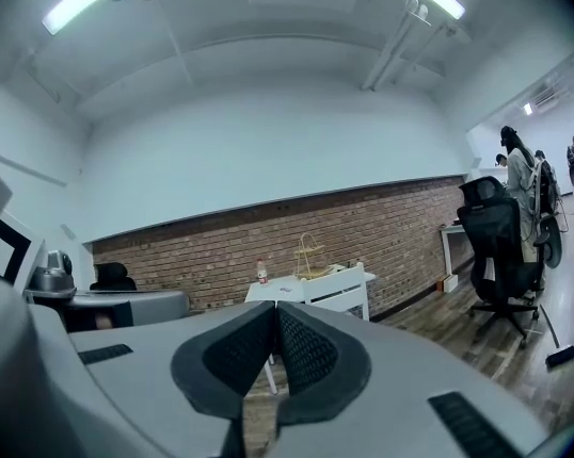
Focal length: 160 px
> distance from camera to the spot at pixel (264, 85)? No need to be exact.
1.44m, roughly.
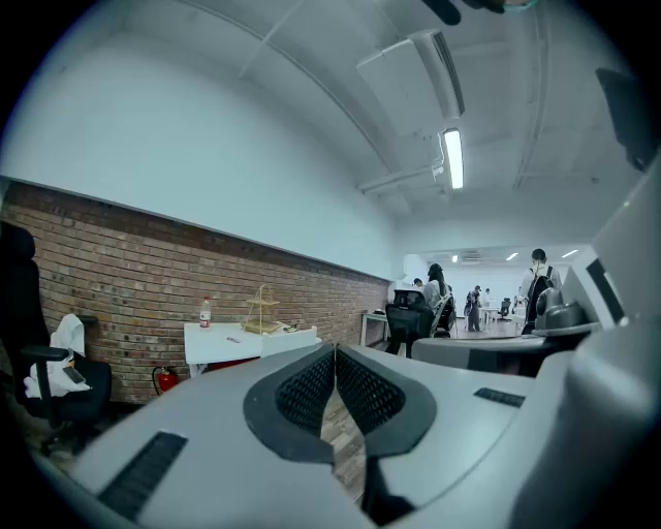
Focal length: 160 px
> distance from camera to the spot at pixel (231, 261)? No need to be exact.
1.13m, roughly.
